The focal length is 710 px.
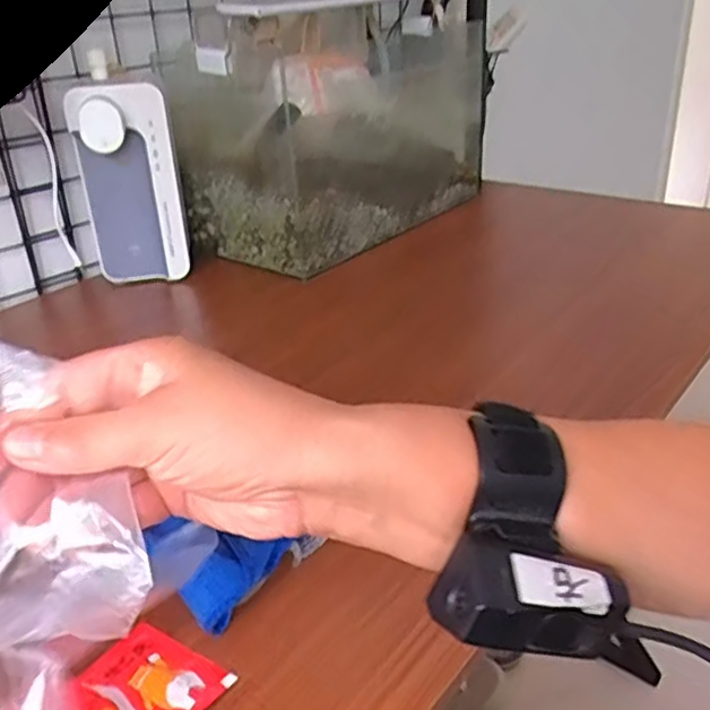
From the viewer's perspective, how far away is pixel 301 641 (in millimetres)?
329

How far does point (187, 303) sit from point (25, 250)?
0.565ft

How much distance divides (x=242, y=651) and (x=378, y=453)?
0.14m

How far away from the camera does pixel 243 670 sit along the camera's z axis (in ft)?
1.07

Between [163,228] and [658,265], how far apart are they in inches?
23.20

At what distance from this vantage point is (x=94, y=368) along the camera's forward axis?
10.77 inches

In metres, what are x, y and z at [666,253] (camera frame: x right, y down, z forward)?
(0.377, -0.122, 0.862)

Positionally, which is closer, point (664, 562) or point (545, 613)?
point (545, 613)

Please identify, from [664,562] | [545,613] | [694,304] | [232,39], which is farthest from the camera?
[694,304]

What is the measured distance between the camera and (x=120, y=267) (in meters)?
0.74

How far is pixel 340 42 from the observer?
920mm

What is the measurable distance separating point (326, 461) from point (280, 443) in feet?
0.06

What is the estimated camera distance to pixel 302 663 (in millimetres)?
320

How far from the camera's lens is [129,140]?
681 millimetres

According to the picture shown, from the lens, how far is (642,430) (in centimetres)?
29.7

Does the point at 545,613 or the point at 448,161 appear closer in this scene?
the point at 545,613

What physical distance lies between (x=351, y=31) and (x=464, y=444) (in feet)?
2.51

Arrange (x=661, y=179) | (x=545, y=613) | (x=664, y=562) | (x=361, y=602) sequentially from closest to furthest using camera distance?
1. (x=545, y=613)
2. (x=664, y=562)
3. (x=361, y=602)
4. (x=661, y=179)

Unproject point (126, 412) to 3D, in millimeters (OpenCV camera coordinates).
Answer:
(-83, 21, 259)

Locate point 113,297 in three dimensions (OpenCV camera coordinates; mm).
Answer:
(-265, -63, 783)

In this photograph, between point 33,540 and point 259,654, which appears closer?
point 33,540

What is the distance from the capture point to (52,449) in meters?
0.26

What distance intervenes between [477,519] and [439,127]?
801 mm
